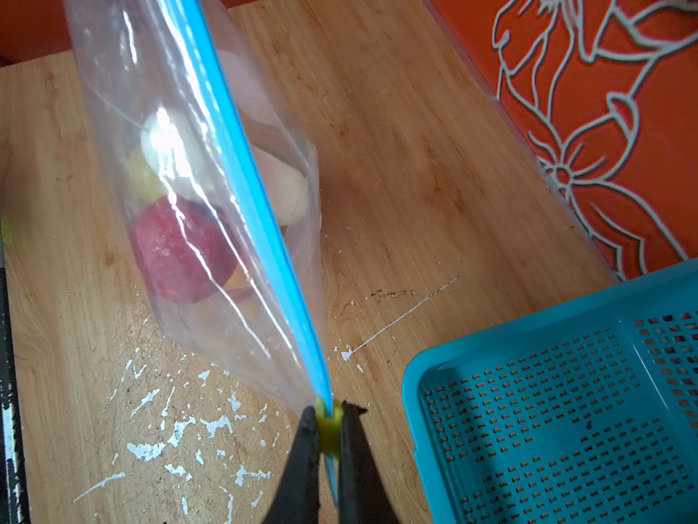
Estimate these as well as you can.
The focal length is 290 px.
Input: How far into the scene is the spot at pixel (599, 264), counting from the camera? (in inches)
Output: Looks like 16.6 inches.
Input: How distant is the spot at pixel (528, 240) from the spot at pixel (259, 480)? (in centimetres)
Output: I get 43.0 centimetres.
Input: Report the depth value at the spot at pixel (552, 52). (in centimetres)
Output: Its depth is about 41.0 centimetres.
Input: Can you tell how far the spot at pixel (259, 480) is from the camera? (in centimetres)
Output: 30.8 centimetres from the camera.
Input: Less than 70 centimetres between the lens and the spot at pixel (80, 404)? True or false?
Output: true
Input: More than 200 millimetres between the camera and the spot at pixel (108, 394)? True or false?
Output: true
